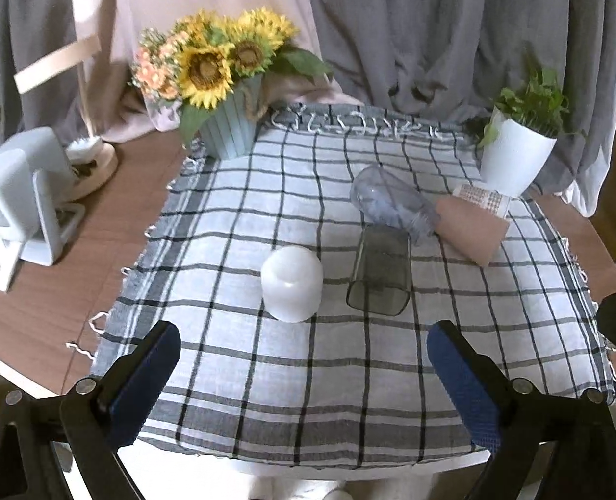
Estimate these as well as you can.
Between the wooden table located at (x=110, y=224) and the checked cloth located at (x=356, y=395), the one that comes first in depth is the checked cloth.
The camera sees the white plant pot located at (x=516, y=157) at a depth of 433mm.
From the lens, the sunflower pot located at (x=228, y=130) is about 485mm away.
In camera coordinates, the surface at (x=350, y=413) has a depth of 265mm.
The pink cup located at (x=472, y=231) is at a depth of 361mm.
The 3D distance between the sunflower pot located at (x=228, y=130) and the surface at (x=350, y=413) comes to 467mm.
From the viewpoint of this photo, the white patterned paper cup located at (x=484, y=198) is 400mm away.
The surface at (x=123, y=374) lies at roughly 71mm from the camera.
